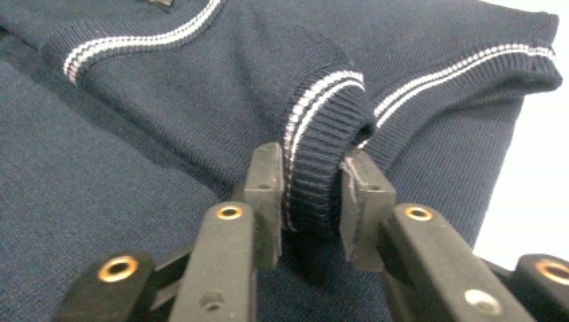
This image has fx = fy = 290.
the depth at pixel <373, 208> (cm)? 7.6 cm.
How far from the camera would you say pixel <522, 192> is (cm)? 13.0 cm.
Less than 30 cm from the camera: is that where pixel <228, 27> is? Yep.
How far is pixel <401, 254> from me, looking through this camera (cm)? 6.5 cm.
Could you tell me how far apart pixel <373, 208> and pixel <118, 140> really are (cm)? 13.2 cm.
Can you see whether pixel <423, 38> or pixel <432, 250> is farther from the camera? Pixel <423, 38>.
